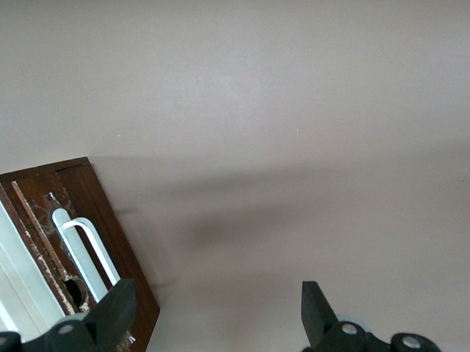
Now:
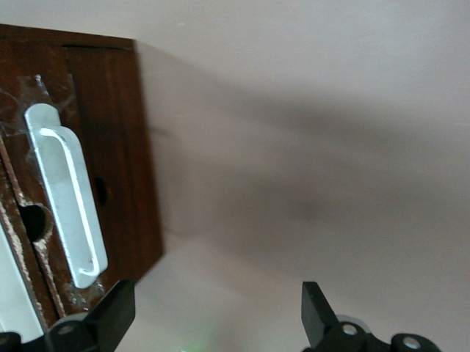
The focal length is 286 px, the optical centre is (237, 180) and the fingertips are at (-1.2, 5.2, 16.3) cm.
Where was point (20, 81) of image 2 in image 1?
[43, 198]
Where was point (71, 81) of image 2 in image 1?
[65, 191]
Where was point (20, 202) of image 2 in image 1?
[64, 277]
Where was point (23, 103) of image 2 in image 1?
[49, 211]
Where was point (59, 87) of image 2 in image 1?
[61, 197]
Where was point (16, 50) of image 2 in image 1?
[36, 181]
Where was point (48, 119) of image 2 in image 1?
[64, 217]
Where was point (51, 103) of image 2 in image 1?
[62, 207]
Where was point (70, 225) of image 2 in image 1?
[98, 288]
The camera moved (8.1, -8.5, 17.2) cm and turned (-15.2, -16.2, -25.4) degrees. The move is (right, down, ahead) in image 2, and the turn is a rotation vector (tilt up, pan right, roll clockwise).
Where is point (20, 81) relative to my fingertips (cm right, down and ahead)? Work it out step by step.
Match in image 1: (43, 198)
Lens distortion: small
Corrected for the turn = (43, 198) rotated by (15.2, 16.2, 25.4) degrees = (161, 64)
Parallax in x = 161 − 20 = 141 px
Pixels from centre = 161 − 237 = -76 px
Depth = (focal length × move right − pixels from centre × move ahead) / parallax = (286 × 8.1 − (-76) × 17.2) / 141 = (2316.6 − (-1307.2)) / 141 = 3623.8 / 141 = 25.7 cm
Right of the camera ≈ -19.7 cm
Down from the camera ≈ -8.9 cm
Offset = (right, down, depth) − fingertips = (-19.7, -8.9, 25.7) − (-1.2, 5.2, 16.3) = (-18.5, -14.1, 9.4) cm
Is that point where the fingertips would close? no
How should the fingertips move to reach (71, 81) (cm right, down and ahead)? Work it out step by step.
Match in image 1: (65, 191)
Lens distortion: small
Corrected for the turn = (65, 191) rotated by (15.2, 16.2, 25.4) degrees = (180, 65)
Parallax in x = 180 − 71 = 109 px
Pixels from centre = 180 − 237 = -57 px
Depth = (focal length × move right − pixels from centre × move ahead) / parallax = (286 × 8.1 − (-57) × 17.2) / 109 = (2316.6 − (-980.4)) / 109 = 3297 / 109 = 30.2 cm
Right of the camera ≈ -17.6 cm
Down from the camera ≈ -10.6 cm
Offset = (right, down, depth) − fingertips = (-17.6, -10.6, 30.2) − (-1.2, 5.2, 16.3) = (-16.4, -15.8, 13.9) cm
Is that point where the fingertips would close? no
